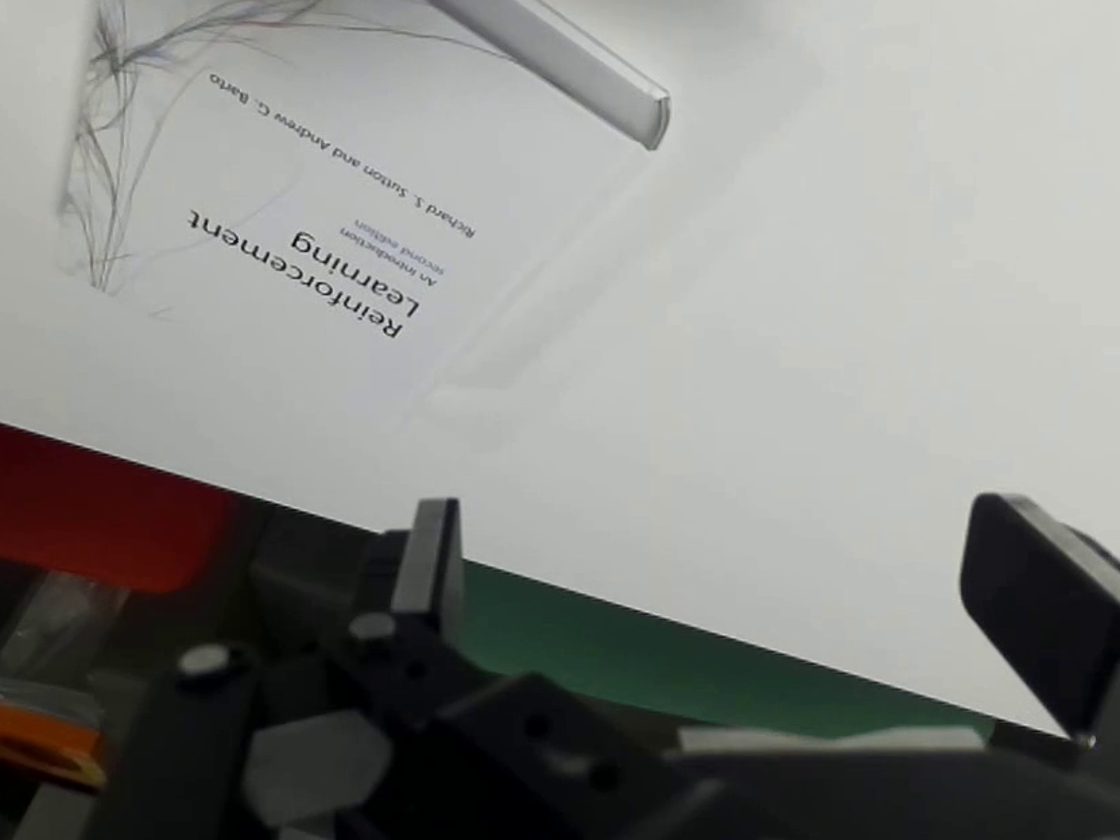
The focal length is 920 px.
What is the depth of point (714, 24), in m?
0.308
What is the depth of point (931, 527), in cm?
49.8
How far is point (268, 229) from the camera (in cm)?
39.8
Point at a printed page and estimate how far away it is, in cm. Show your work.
Location: (334, 177)
Edge pixels: (94, 37), (498, 308)
Size in the image = sqrt((498 - 94)^2 + (308 - 37)^2) = 486 px
Real size: about 18.4 cm
Distance from the camera = focal length * real size / size in the image = 920 * 18.4 / 486 = 34.8 cm
